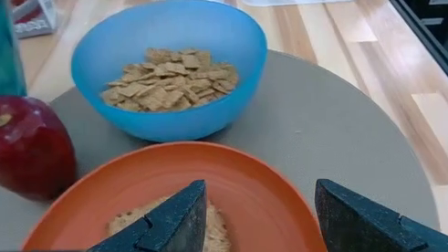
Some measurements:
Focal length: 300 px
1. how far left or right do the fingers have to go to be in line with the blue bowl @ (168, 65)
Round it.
Left: 8 centimeters
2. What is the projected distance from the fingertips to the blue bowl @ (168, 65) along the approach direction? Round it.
Approx. 21 centimeters
